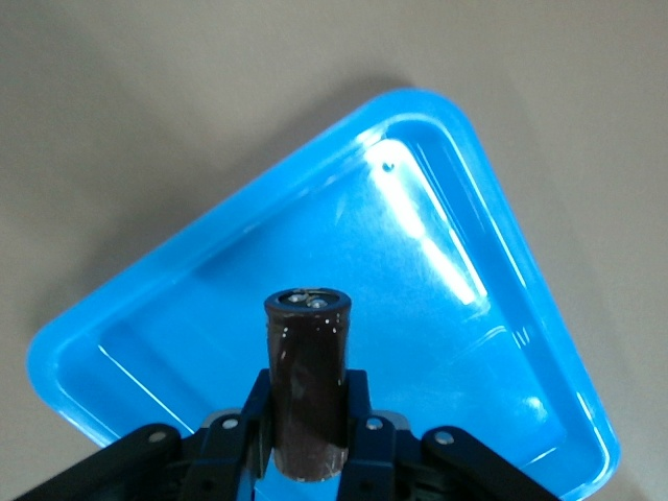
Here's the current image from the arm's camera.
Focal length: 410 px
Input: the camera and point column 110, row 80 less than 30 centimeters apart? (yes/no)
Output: yes
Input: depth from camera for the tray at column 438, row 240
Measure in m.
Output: I'd estimate 0.240 meters.
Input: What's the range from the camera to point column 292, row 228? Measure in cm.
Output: Roughly 22.5 centimeters from the viewpoint.
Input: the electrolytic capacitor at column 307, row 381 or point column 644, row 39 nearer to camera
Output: The electrolytic capacitor at column 307, row 381 is closer to the camera.
